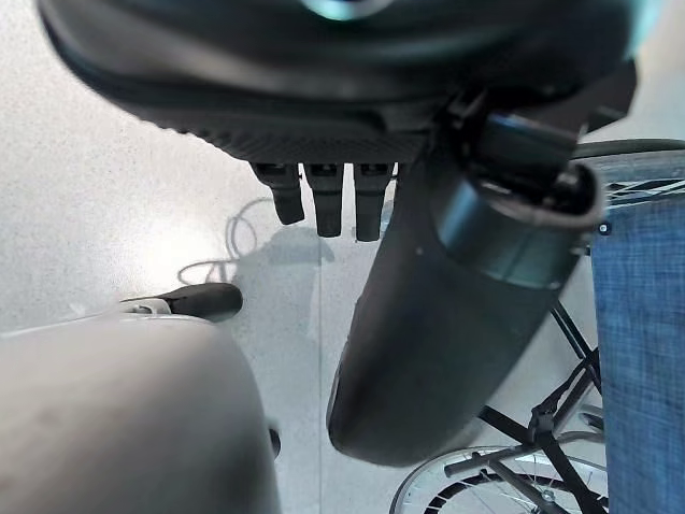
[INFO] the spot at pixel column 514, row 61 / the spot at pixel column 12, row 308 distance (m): 0.74
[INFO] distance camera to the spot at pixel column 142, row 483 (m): 0.11
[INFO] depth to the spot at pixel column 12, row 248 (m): 0.53
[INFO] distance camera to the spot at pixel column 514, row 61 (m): 0.04
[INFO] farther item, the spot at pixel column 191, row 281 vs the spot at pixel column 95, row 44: spot at pixel column 191, row 281
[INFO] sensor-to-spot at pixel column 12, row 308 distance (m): 0.54
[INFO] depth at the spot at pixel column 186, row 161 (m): 0.56
